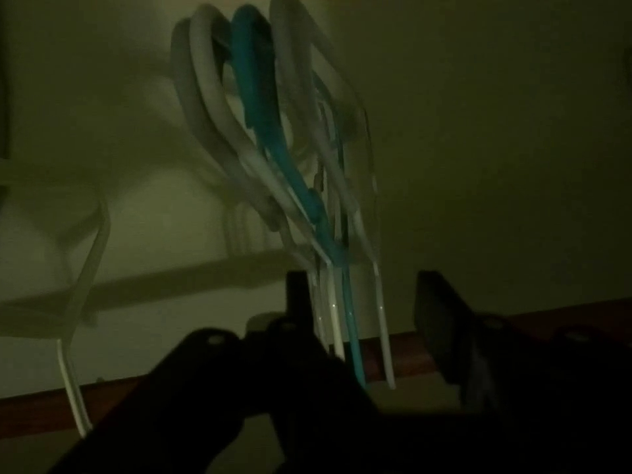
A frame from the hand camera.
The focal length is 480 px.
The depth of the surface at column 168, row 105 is 0.568 metres.
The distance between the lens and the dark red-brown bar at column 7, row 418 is 0.372 metres.
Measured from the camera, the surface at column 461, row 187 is 0.598 metres away.
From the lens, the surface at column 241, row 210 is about 0.600 metres away.
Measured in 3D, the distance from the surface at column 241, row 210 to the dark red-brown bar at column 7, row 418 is 0.330 metres.
